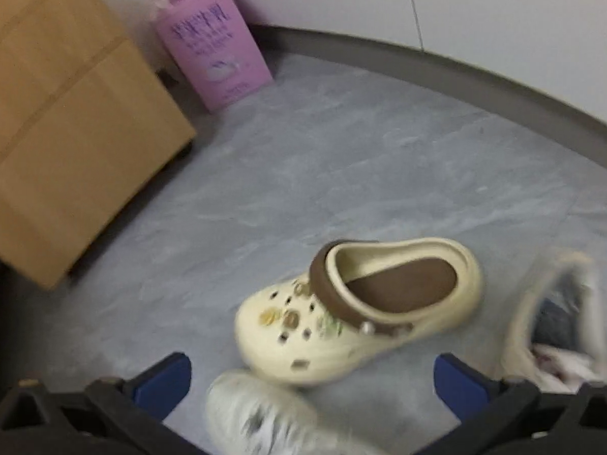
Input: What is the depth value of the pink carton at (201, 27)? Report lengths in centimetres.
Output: Its depth is about 57.3 cm.
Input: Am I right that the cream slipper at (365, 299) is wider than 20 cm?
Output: No.
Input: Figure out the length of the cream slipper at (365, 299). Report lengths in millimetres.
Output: 240 mm, roughly.
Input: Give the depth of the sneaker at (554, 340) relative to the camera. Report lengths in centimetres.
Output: The camera is 23.7 cm from the sneaker at (554, 340).
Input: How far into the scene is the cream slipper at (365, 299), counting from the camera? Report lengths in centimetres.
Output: About 34.1 cm.
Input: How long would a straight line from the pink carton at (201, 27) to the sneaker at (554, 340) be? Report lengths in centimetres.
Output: Around 72.0 cm.
